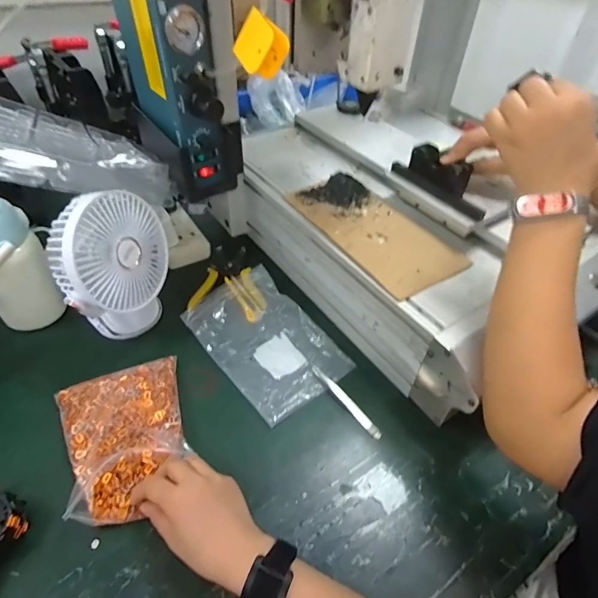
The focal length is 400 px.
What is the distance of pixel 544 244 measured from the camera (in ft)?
1.159

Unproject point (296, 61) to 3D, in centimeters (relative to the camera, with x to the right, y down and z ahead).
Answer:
(-0.3, -28.4, 47.7)

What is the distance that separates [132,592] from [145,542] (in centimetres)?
4.0

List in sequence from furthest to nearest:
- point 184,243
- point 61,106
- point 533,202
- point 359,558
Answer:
1. point 61,106
2. point 184,243
3. point 359,558
4. point 533,202

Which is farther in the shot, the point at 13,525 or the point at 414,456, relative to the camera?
the point at 414,456

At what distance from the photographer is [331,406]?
508mm

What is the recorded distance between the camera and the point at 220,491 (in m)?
0.375

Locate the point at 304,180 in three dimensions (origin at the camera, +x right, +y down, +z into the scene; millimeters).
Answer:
(8, -183, 614)

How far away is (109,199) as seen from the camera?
18.14 inches

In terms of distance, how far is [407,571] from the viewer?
0.385 m

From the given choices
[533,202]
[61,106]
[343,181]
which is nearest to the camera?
[533,202]

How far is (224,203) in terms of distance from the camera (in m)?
0.683

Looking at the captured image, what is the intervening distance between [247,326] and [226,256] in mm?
157

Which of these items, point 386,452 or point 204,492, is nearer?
point 204,492

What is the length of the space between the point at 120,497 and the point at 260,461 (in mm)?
147

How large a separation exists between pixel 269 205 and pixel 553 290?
395mm

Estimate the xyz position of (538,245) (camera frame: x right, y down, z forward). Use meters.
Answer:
(0.214, -0.047, 0.356)

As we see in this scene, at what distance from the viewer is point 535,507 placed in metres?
0.429

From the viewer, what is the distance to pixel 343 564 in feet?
1.268

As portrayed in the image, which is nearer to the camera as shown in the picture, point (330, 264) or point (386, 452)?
point (386, 452)

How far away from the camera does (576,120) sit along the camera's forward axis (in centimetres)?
33.4

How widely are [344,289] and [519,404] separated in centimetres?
24.1

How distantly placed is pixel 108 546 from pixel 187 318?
11.24 inches
